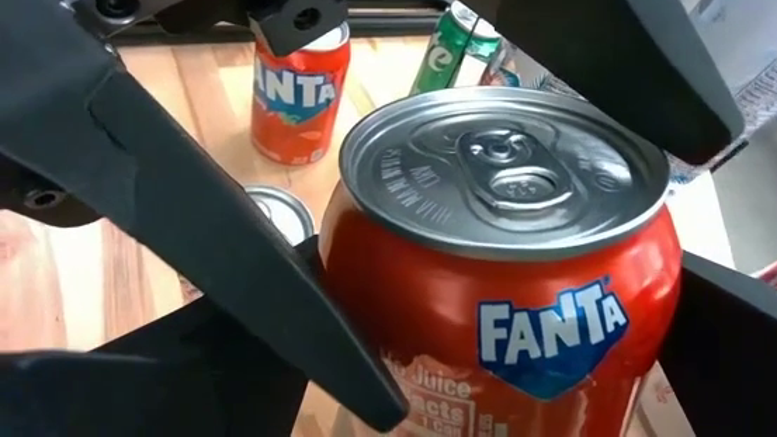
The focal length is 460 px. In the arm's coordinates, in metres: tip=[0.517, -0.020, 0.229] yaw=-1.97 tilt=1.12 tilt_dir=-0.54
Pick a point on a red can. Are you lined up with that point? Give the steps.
Red can: at (298, 80)
Going straight down, the gripper lands at: (491, 256)
Offset right in the image ≈ -0.082 m
Offset up in the image ≈ 0.195 m
Image right, in the arm's axes = (cos(yaw), sin(yaw)) = (cos(-1.97), sin(-1.97)) = (-0.389, -0.921)
Image up, in the arm's axes = (-sin(yaw), cos(yaw)) = (0.921, -0.389)
Move = offset right * image right + offset up * image up = -0.082 * (-0.389, -0.921) + 0.195 * (0.921, -0.389) = (0.211, 0.000) m
New position = tip + move = (0.517, -0.020) + (0.211, 0.000) = (0.728, -0.020) m
Length of the move = sqrt(0.211^2 + 0.000^2) = 0.211 m
Lined up (within 0.02 m)? 0.211 >= 0.02, so no
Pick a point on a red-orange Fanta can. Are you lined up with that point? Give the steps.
Red-orange Fanta can: at (500, 249)
Going straight down, the gripper lands at: (491, 256)
Offset right in the image ≈ -0.015 m
Offset up in the image ≈ -0.026 m
Image right, in the arm's axes = (cos(yaw), sin(yaw)) = (cos(-1.97), sin(-1.97)) = (-0.389, -0.921)
Image up, in the arm's axes = (-sin(yaw), cos(yaw)) = (0.921, -0.389)
Move = offset right * image right + offset up * image up = -0.015 * (-0.389, -0.921) + (-0.026) * (0.921, -0.389) = (-0.018, 0.024) m
New position = tip + move = (0.517, -0.020) + (-0.018, 0.024) = (0.499, 0.004) m
Length of the move = sqrt((-0.018)^2 + 0.024^2) = 0.030 m
Lined up (within 0.02 m)? 0.030 >= 0.02, so no
